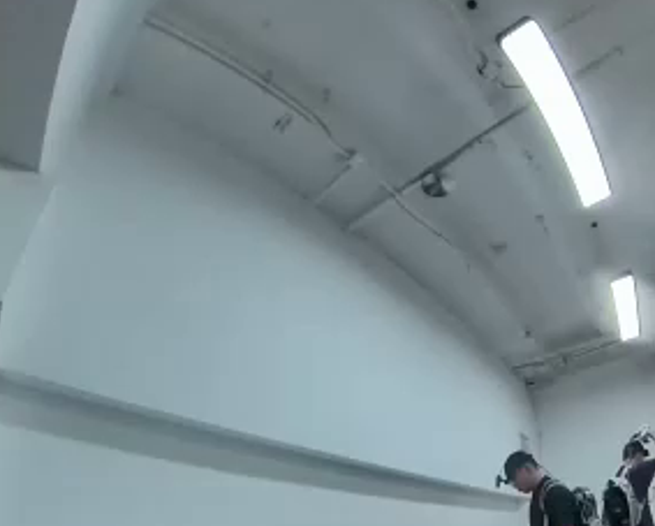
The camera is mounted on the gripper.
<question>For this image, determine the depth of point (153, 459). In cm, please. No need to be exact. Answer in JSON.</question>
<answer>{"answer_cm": 104}</answer>
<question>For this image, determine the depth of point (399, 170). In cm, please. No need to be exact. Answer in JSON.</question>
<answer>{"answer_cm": 249}</answer>
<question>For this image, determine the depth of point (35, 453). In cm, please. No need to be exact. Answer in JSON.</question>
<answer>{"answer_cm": 75}</answer>
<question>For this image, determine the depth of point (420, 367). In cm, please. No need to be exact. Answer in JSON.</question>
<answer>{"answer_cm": 252}</answer>
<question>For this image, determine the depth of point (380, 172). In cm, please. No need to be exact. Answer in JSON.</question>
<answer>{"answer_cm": 233}</answer>
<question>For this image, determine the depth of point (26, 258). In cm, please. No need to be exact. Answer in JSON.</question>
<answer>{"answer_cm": 86}</answer>
